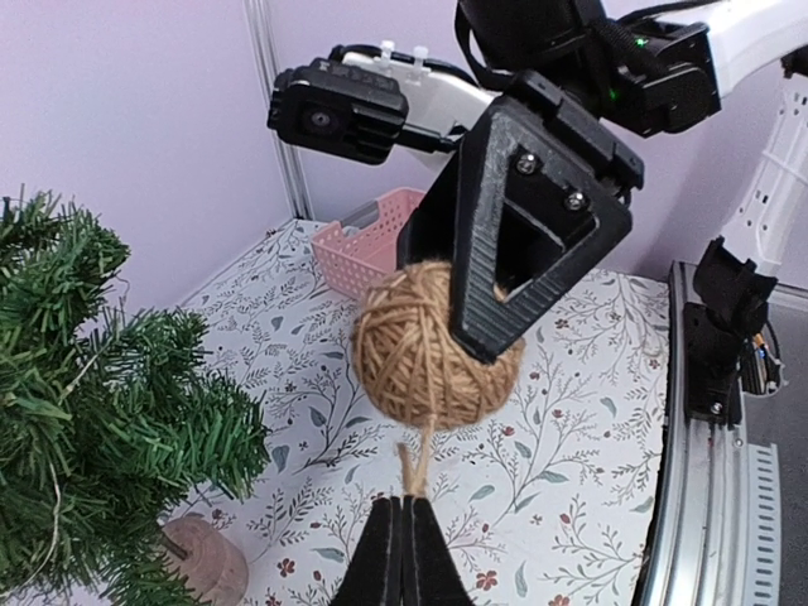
Q1. After applying np.flipud to the image, which would appear lower, the pale wooden round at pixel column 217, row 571 or the twine ball?
A1. the twine ball

Q2. Which way, right or left in the camera's view, would the twine ball move if kicked on the side turned away from the pale wooden round?
A2. left

Q3. Would a student be correct in claiming the camera is closer to the pale wooden round than to the twine ball?
A3. no

Q4. For someone standing opposite the camera and facing it, is the twine ball to their right or left of the pale wooden round?
A4. left

Q5. If someone denied that the pale wooden round is nearer the camera than the twine ball, would they be right or wrong?
A5. right

